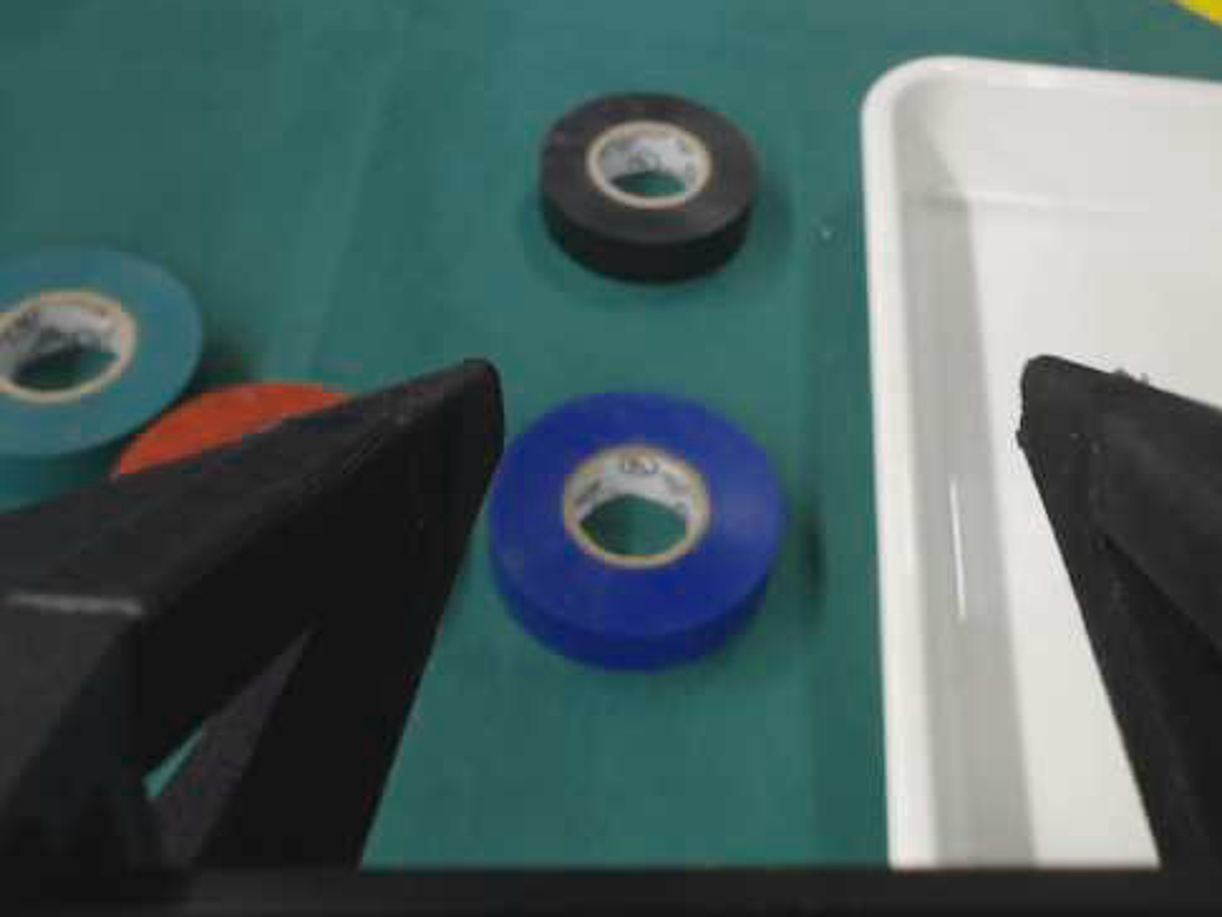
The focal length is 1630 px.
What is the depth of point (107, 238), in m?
0.465
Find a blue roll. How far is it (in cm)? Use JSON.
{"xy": [618, 613], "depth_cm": 38.9}
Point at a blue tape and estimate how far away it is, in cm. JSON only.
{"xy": [59, 293], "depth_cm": 43.1}
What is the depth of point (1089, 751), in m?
0.399
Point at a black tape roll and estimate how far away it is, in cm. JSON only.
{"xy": [646, 180], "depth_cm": 50.8}
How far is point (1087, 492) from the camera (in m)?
0.136
